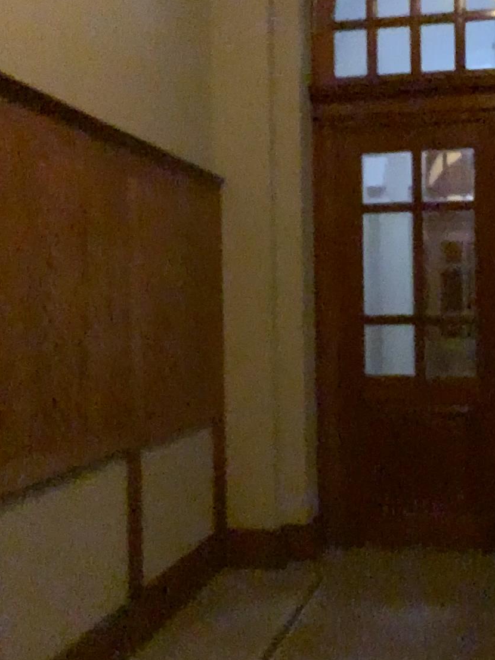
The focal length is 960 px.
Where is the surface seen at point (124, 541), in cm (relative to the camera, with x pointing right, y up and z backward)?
(-54, -93, -429)

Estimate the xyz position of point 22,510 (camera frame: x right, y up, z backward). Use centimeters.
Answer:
(-77, -62, -336)

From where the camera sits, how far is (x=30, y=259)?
338 cm

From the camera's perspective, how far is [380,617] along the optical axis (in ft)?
14.7

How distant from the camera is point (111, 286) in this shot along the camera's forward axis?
4.10 meters

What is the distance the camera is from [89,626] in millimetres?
3880

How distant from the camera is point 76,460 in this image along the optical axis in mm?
3778

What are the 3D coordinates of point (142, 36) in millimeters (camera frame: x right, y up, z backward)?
(-499, 1406, -4597)

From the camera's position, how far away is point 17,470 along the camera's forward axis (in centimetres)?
330

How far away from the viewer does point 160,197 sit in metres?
4.65

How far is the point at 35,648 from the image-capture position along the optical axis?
11.3 ft

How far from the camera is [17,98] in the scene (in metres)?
3.32
